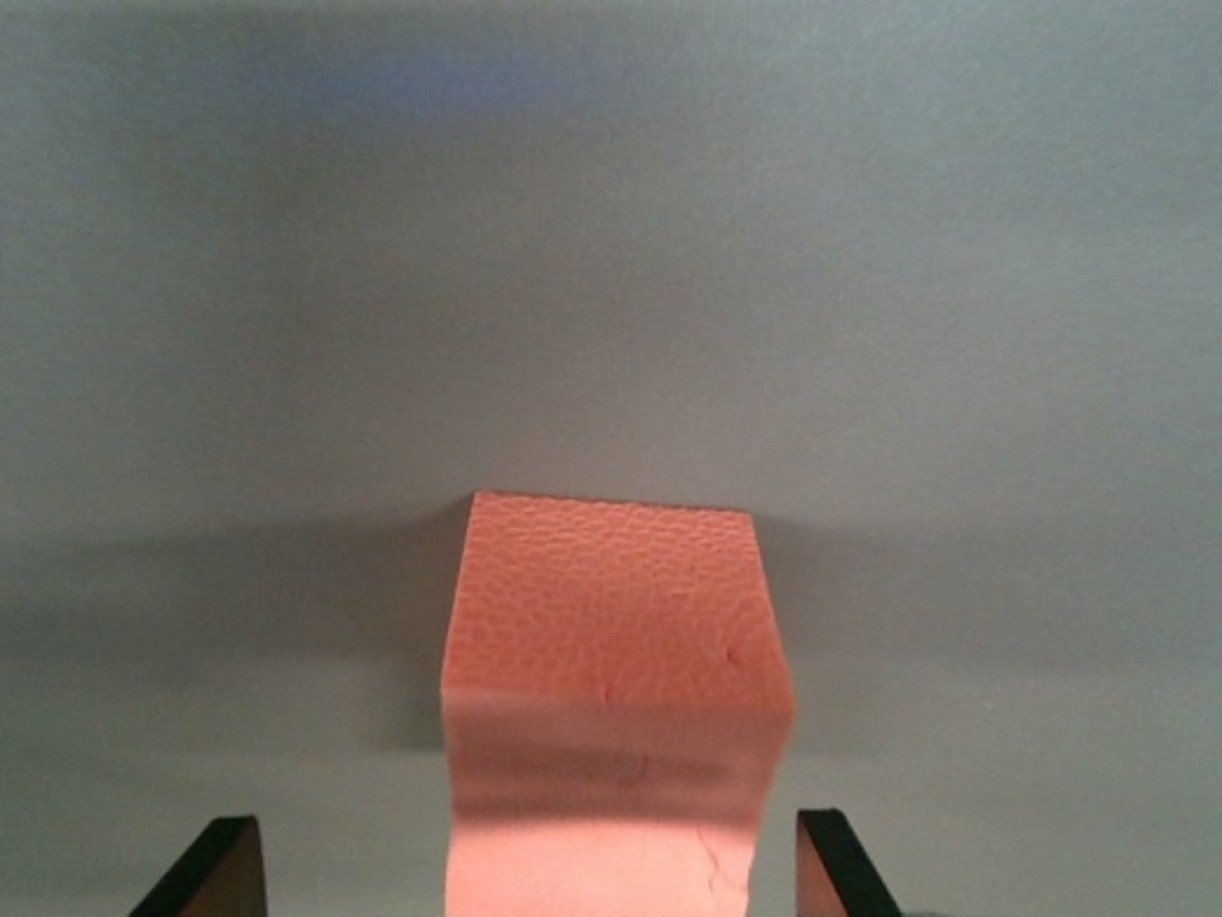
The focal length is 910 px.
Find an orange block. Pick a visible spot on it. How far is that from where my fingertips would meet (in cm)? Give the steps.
Where the fingertips would meet: at (532, 833), depth ≈ 16.4 cm
Orange block: at (615, 676), depth ≈ 14.7 cm
Forward = object depth - fingertip depth = 14.7 - 16.4 = -1.7 cm
Right of the fingertips ≈ 1.5 cm
Down from the fingertips ≈ -3.2 cm
Distance = √(forward² + right² + down²) = √((-1.7)² + 1.5² + (-3.2)²) = 3.9 cm
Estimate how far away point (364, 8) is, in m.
0.14
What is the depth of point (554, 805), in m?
0.16
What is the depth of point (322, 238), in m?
0.16
